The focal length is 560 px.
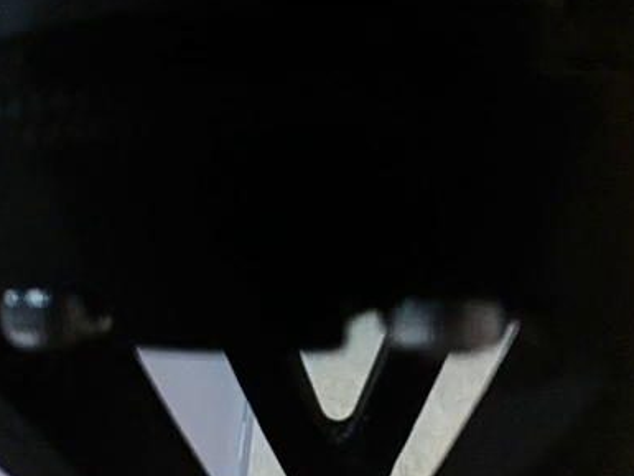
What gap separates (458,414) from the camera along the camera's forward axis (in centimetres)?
40.3

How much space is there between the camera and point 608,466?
0.039 m

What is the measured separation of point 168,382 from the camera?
57.5cm

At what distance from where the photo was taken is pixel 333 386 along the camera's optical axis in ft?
1.680

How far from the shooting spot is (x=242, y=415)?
0.620 meters

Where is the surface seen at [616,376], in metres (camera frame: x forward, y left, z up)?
(0.038, -0.023, -0.010)

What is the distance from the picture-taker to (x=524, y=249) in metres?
0.037

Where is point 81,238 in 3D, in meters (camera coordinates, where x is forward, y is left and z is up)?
(0.035, 0.016, 0.000)

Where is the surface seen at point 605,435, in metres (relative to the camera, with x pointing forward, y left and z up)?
(0.038, -0.023, -0.015)

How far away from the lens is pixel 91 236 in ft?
0.116

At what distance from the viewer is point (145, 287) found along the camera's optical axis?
3.7 centimetres

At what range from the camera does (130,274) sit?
3.6cm
